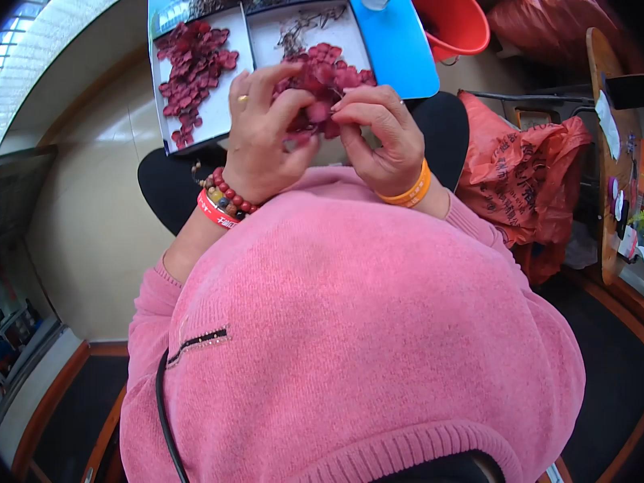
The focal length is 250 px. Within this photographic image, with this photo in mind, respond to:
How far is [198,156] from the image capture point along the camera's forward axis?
17.72 inches

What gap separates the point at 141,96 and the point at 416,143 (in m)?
1.09

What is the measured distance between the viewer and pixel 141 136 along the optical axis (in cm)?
79.2

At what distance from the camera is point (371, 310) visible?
5.33 inches

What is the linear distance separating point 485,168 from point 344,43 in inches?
19.22

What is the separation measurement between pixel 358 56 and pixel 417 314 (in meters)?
0.47

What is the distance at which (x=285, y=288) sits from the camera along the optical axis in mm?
139

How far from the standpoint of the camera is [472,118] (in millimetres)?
594

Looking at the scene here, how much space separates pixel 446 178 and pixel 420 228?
367 mm

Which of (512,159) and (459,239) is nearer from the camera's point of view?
(459,239)

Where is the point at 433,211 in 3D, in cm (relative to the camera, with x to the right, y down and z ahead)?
(12.2, -3.3, 24.9)

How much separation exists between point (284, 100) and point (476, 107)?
2.438 ft

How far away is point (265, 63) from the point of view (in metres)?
0.37

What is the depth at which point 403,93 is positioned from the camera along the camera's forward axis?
0.39m

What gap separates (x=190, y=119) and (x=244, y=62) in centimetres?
15.7

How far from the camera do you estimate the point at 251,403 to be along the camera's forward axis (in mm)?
104

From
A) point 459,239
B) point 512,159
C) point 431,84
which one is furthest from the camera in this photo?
point 512,159

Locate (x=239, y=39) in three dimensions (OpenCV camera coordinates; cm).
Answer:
(-15.6, -39.2, 33.8)

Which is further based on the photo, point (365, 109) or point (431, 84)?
point (431, 84)

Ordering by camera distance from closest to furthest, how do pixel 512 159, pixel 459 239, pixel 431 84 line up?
pixel 459 239 < pixel 431 84 < pixel 512 159

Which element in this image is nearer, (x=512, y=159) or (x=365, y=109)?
(x=365, y=109)

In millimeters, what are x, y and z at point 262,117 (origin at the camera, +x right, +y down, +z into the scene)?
(-49, -103, 182)

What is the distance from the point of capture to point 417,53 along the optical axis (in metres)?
0.38
